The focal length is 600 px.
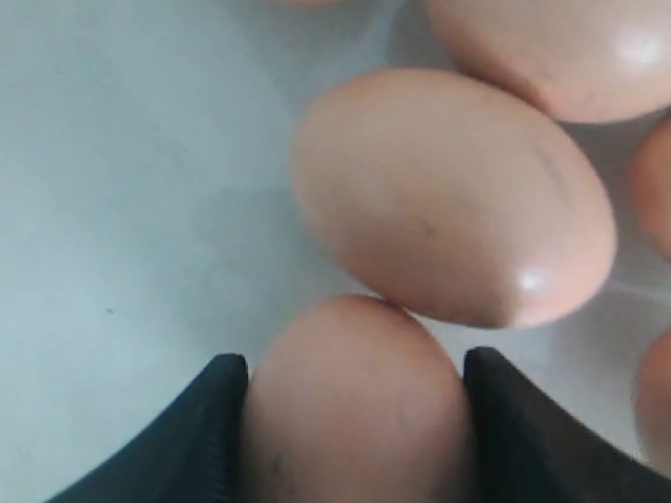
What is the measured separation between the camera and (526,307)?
0.094 metres

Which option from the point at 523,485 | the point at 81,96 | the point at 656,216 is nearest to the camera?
the point at 523,485

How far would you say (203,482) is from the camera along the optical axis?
0.291 feet

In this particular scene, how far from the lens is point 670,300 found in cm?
14.3

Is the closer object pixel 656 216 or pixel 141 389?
pixel 656 216

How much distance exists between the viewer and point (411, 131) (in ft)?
0.302

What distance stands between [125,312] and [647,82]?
0.111 meters

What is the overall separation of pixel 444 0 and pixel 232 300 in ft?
0.251

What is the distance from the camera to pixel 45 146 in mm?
130

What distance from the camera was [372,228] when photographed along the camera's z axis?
0.313 ft

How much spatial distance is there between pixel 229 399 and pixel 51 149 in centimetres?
6.9

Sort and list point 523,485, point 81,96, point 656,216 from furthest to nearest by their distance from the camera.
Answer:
point 81,96 → point 656,216 → point 523,485

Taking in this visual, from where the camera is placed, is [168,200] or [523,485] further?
[168,200]

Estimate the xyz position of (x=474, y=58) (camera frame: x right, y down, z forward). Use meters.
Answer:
(0.023, -0.032, 0.099)

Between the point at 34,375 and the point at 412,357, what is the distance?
8.8 centimetres

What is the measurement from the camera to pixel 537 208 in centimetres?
9.0

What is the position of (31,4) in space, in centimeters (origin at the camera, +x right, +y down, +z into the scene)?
(-6.4, -5.2, 12.7)

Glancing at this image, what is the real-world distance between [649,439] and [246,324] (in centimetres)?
8.3

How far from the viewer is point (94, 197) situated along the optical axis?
13.2 cm

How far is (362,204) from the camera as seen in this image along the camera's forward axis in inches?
3.73

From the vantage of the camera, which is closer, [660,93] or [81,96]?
[660,93]

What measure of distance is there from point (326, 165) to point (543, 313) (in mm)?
42

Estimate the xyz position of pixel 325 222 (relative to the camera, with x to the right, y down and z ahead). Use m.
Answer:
(-0.002, -0.005, 0.100)
